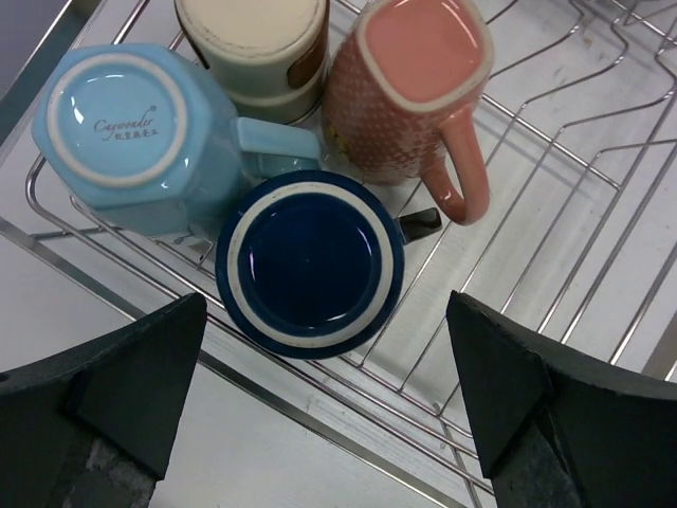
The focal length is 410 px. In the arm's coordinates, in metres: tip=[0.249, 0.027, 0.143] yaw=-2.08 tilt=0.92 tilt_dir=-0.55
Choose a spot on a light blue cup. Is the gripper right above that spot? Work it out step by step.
Light blue cup: pixel (140, 131)
Where the gripper would land: (321, 320)
Offset right in the picture: about -0.065 m
Offset up in the picture: about 0.067 m
Picture right, in the arm's axes = (cos(yaw), sin(yaw)) = (cos(-2.08), sin(-2.08)) = (-0.487, -0.873)
Picture up, in the arm's axes = (-sin(yaw), cos(yaw)) = (0.873, -0.487)
Move = offset right * picture right + offset up * picture up = -0.065 * (-0.487, -0.873) + 0.067 * (0.873, -0.487) = (0.090, 0.024) m
Goal = tip + move = (0.249, 0.027) + (0.090, 0.024) = (0.339, 0.051) m
Length of the move = sqrt(0.090^2 + 0.024^2) = 0.093 m
Lined up (within 0.02 m)? 0.093 >= 0.02, so no
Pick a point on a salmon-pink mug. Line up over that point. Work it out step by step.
Salmon-pink mug: pixel (415, 60)
Where the gripper would land: (321, 320)
Offset right in the picture: about 0.034 m
Offset up in the picture: about 0.101 m
Picture right, in the arm's axes = (cos(yaw), sin(yaw)) = (cos(-2.08), sin(-2.08)) = (-0.487, -0.873)
Picture up, in the arm's axes = (-sin(yaw), cos(yaw)) = (0.873, -0.487)
Move = offset right * picture right + offset up * picture up = 0.034 * (-0.487, -0.873) + 0.101 * (0.873, -0.487) = (0.072, -0.079) m
Goal = tip + move = (0.249, 0.027) + (0.072, -0.079) = (0.321, -0.052) m
Length of the move = sqrt(0.072^2 + (-0.079)^2) = 0.107 m
Lined up before moving (within 0.02 m)? 0.107 >= 0.02, so no
